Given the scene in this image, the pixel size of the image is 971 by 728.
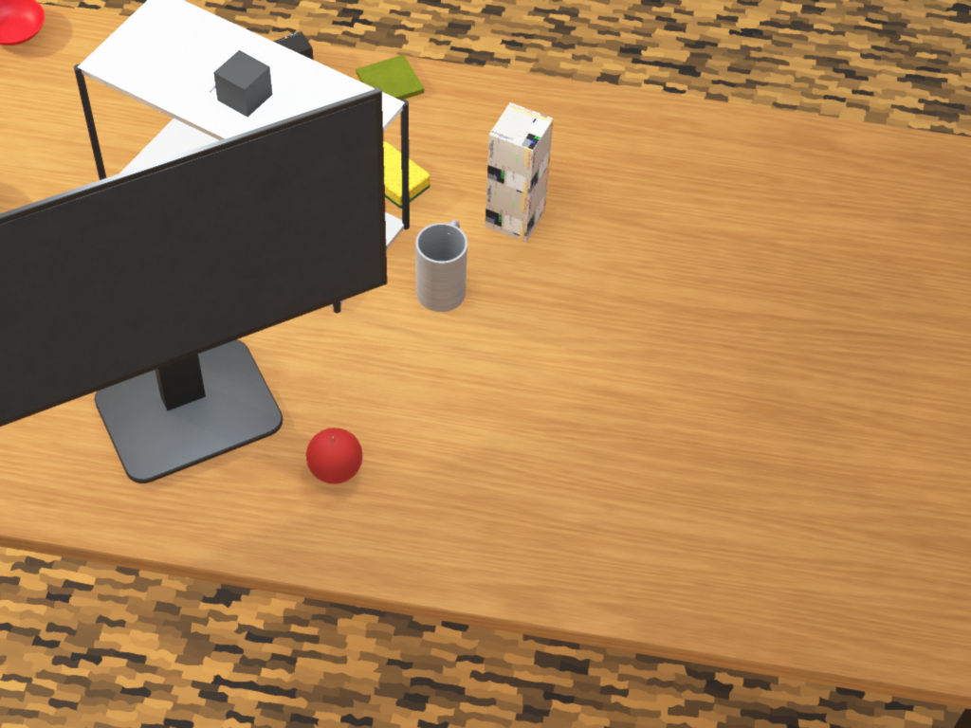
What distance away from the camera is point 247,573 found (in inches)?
85.88

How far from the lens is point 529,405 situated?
2345 mm

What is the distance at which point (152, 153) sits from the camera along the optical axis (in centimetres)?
257.6

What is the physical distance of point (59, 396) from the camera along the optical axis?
7.090 ft

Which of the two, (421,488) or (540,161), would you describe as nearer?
(421,488)

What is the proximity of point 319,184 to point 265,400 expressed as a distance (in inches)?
14.69

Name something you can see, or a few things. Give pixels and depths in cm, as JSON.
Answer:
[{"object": "monitor", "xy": [190, 281], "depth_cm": 210.7}, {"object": "mug", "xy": [441, 266], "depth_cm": 234.9}]

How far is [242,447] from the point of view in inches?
90.18

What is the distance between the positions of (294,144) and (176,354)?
14.14 inches

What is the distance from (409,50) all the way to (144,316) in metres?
1.676

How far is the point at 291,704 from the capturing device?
109.62 inches

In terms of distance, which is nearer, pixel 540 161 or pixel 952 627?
pixel 952 627

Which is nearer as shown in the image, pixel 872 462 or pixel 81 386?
pixel 81 386

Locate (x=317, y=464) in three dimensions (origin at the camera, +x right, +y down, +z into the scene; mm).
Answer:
(-217, 130, 2218)

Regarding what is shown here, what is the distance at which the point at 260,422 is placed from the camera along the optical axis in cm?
230.3

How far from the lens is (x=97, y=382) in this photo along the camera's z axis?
2175 mm

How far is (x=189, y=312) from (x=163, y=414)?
21.1cm

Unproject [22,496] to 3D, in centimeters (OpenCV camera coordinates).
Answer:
(-60.2, 17.2, 223.7)
